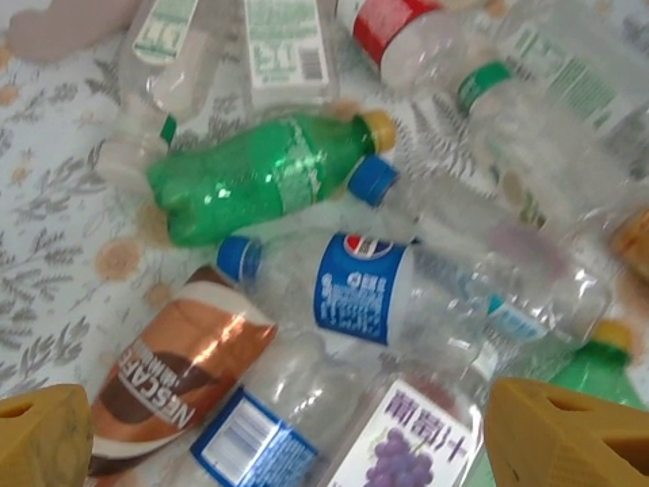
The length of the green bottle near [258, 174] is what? 14.3 cm
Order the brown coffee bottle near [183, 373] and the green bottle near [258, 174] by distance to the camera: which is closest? the brown coffee bottle
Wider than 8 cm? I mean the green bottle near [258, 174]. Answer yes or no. no
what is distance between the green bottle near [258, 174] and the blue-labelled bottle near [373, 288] 9.7 cm
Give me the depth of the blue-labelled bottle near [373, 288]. 27.7 cm
